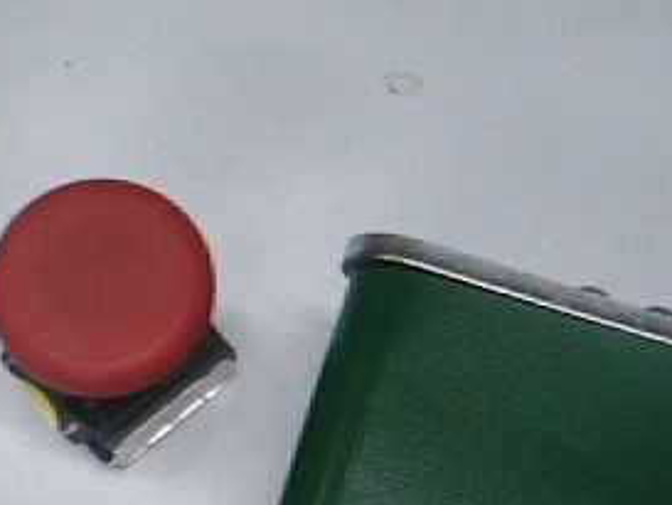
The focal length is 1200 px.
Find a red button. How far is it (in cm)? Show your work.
Location: (99, 279)
Endpoints: (100, 181), (100, 395)
Size in pixels = 395 - 181 = 214 px
True size: about 3.8 cm
Depth = focal length * true size / size in pixels = 1200 * 3.8 / 214 = 21.3 cm
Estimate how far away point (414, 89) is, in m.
0.30
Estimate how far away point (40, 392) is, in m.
0.24
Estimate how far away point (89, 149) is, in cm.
28.8
